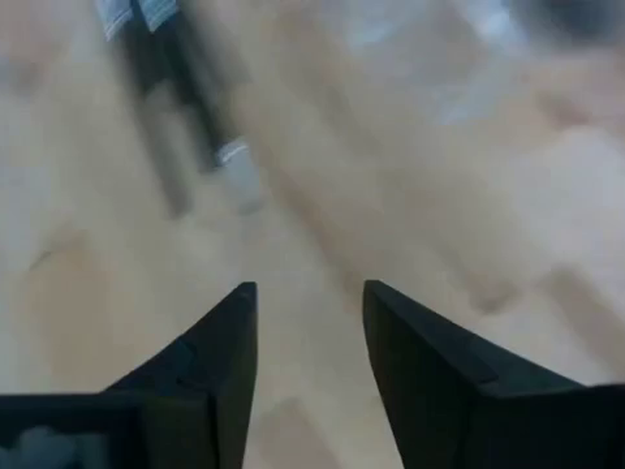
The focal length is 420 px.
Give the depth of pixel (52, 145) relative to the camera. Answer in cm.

about 20.8 centimeters

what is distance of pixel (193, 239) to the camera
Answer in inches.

about 7.8 inches

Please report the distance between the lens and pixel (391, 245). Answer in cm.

about 19.2 centimeters

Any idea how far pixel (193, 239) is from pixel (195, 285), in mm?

about 22 millimeters

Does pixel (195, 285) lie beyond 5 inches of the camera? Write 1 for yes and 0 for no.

1

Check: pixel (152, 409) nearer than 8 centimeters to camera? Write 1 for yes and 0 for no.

1

